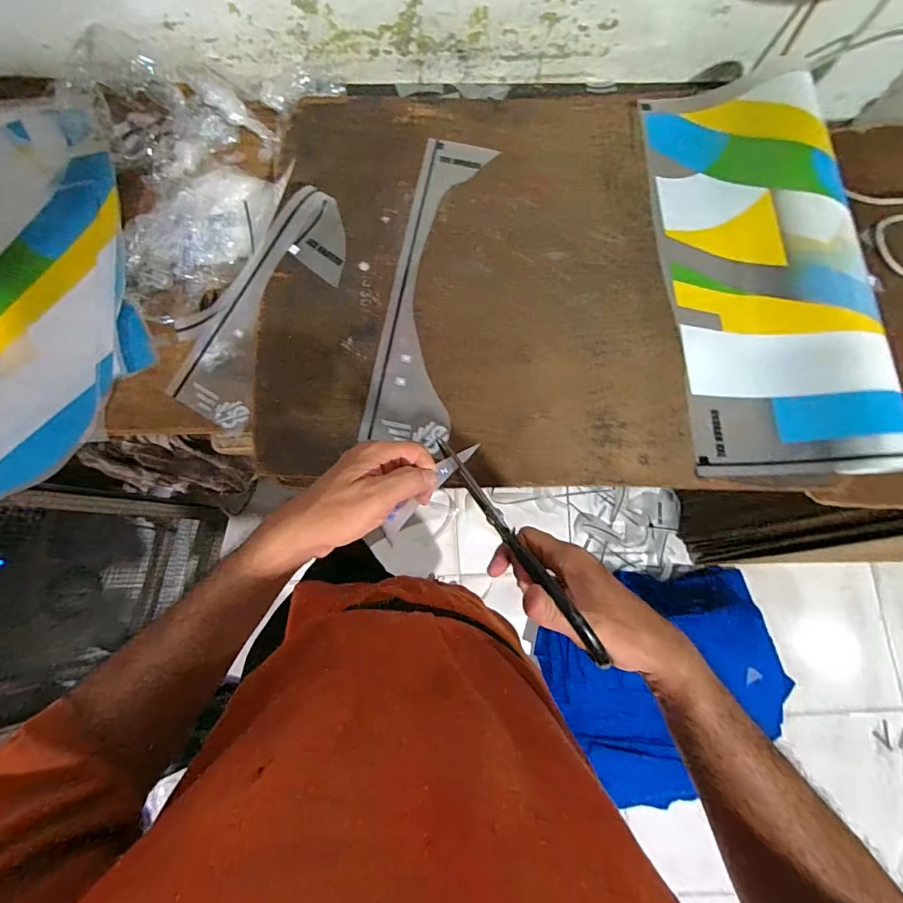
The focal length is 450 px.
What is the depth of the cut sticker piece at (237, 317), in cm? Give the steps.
Opposite edges: (328, 195), (189, 409)
True size ≈ 35.7 cm
Size in the image = √((328 − 189)² + (409 − 195)²) = 255 px
Distance = focal length × true size ÷ size in the image = 450 × 35.7 ÷ 255 = 63.0 cm
